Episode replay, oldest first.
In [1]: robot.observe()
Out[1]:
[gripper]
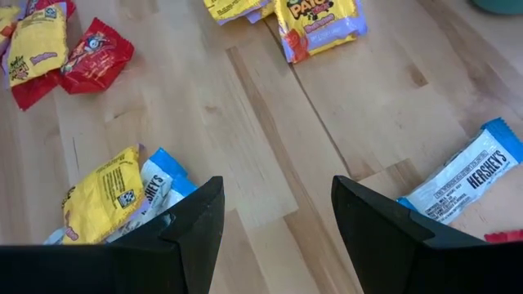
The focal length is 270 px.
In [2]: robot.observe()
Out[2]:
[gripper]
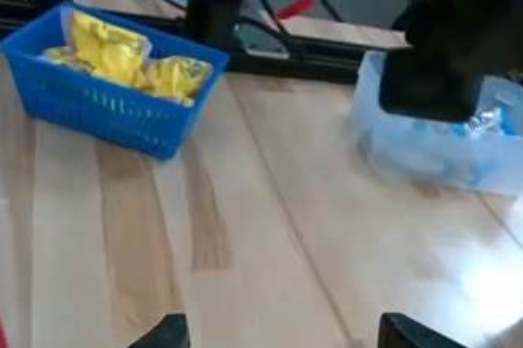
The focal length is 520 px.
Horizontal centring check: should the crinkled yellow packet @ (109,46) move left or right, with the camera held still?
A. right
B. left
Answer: A
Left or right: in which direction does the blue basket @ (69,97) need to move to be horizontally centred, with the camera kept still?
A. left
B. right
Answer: B
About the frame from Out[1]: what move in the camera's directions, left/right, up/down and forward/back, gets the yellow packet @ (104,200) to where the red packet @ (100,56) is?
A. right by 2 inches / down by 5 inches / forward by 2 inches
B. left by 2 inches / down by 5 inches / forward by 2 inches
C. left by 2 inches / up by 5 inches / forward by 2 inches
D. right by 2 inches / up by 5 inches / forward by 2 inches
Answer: C
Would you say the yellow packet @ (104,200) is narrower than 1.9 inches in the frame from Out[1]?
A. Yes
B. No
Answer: B
